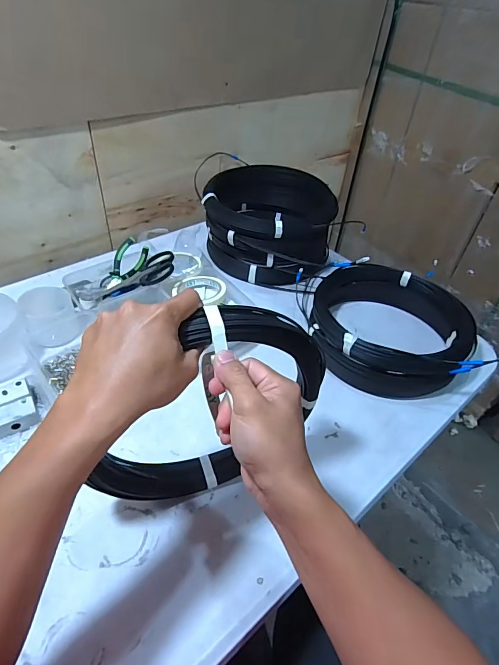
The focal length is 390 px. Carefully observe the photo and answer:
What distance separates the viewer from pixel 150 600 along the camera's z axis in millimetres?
423

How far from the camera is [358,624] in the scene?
28.6 cm

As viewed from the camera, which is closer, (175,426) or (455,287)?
(175,426)

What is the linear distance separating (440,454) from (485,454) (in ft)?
0.577

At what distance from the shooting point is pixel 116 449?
0.552 metres

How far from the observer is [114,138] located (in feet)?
2.937

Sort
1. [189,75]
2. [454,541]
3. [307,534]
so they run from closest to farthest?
[307,534], [189,75], [454,541]

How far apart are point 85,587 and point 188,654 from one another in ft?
0.437

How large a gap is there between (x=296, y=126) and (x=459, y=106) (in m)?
0.467

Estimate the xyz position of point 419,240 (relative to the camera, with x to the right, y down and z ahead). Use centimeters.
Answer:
(60.3, -32.6, 137.1)

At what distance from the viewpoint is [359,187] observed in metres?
1.499

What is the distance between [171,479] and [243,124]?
97.8 cm

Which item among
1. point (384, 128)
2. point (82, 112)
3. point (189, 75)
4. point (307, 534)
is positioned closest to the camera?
point (307, 534)

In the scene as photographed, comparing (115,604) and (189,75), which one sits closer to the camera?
(115,604)

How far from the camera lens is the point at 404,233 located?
1410 millimetres

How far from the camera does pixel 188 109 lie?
3.168ft

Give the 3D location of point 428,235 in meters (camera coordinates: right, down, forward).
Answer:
(0.619, -0.337, 1.338)

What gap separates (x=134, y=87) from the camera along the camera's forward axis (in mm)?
858

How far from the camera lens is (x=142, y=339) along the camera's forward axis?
0.994 ft

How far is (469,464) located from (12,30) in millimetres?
1671

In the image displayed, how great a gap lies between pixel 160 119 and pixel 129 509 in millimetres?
866

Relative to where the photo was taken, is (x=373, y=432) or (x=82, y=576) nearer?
(x=82, y=576)

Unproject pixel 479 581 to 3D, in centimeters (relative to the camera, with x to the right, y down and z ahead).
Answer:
(64.9, 70.1, 109.0)
